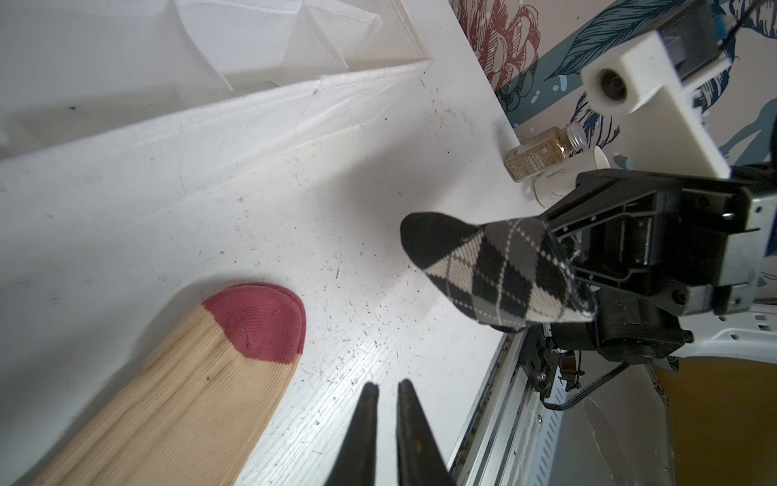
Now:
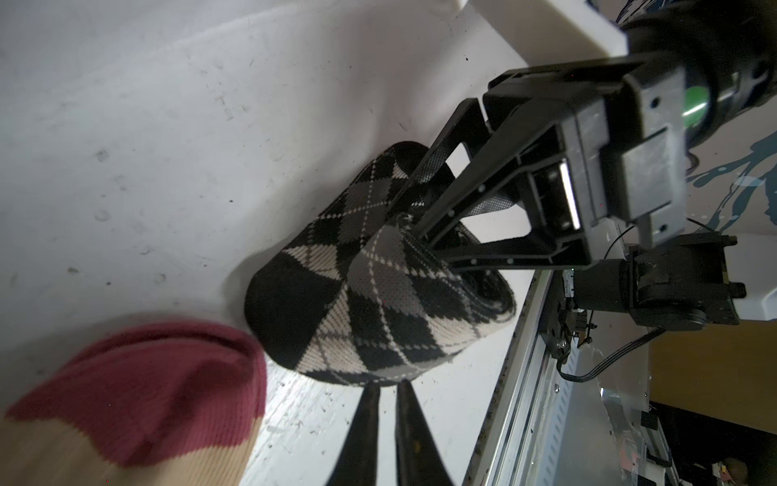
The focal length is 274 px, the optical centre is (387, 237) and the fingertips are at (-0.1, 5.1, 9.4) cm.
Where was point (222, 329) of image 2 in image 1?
[288, 290]
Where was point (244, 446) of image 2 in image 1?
[290, 367]
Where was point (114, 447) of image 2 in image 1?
[234, 339]
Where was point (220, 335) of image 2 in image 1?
[289, 293]
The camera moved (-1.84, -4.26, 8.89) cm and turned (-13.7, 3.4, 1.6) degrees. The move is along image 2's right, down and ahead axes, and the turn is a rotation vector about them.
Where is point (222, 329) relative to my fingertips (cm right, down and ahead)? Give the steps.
In image 1: (288, 290)
Lens distortion: small
With the camera's turn undone = (288, 290) rotated by (13.7, -3.4, -1.6) degrees = (272, 227)
Disparity in y = 227 - 329 = -102 px
Pixels from centre = 227 - 237 = -10 px
Depth = (focal length · move down - pixels from centre · move ahead) / disparity = (274 · (-4.26) - (-10) · 8.89) / (-102) = (-1167.24 - (-88.9)) / (-102) = -1078.34 / (-102) = 10.6 cm
Right of the camera ≈ -6.4 cm
Down from the camera ≈ 3.3 cm
Offset = (right, down, depth) - fingertips = (-6.4, 3.3, 10.6) - (-0.1, 5.1, 9.4) = (-6.3, -1.8, 1.2) cm
Would the fingertips close on that exact spot? no
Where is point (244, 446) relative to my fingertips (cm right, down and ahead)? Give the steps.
In image 1: (290, 367)
Lens distortion: small
With the camera's turn undone = (290, 367) rotated by (13.7, -3.4, -1.6) degrees = (282, 298)
Disparity in y = 298 - 446 = -148 px
Pixels from centre = 298 - 237 = 61 px
Depth = (focal length · move down - pixels from centre · move ahead) / disparity = (274 · (-4.26) - 61 · 8.89) / (-148) = (-1167.24 - 542.29) / (-148) = -1709.53 / (-148) = 11.6 cm
Right of the camera ≈ -6.1 cm
Down from the camera ≈ 8.3 cm
Offset = (right, down, depth) - fingertips = (-6.1, 8.3, 11.6) - (-0.1, 5.1, 9.4) = (-6.0, 3.2, 2.2) cm
Would the fingertips close on that exact spot? no
